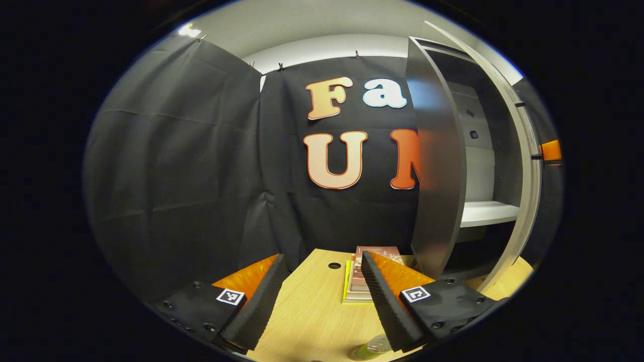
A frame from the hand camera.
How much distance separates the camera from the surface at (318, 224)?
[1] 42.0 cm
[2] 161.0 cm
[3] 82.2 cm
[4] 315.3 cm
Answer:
[3] 82.2 cm
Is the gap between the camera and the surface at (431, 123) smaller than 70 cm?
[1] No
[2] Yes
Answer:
[2] Yes
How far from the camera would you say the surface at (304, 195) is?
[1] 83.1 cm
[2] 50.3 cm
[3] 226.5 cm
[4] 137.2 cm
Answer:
[1] 83.1 cm
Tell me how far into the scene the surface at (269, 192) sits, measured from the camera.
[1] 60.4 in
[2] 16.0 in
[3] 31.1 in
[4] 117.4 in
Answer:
[3] 31.1 in
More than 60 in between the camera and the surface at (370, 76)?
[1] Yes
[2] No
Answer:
[2] No
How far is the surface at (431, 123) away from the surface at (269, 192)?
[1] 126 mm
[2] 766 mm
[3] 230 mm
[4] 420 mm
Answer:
[2] 766 mm
